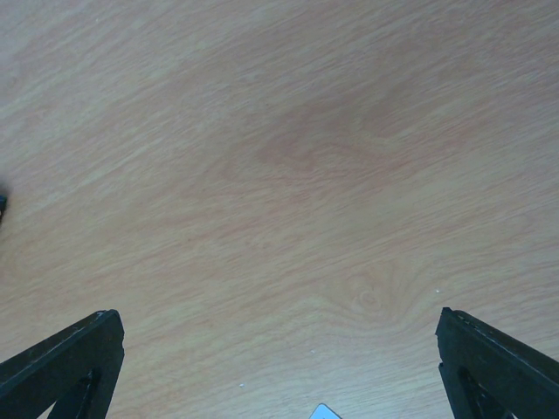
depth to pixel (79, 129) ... 0.304m
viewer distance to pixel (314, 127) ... 0.238m
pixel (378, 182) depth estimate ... 0.222m
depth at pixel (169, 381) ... 0.255m
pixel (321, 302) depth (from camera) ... 0.226m
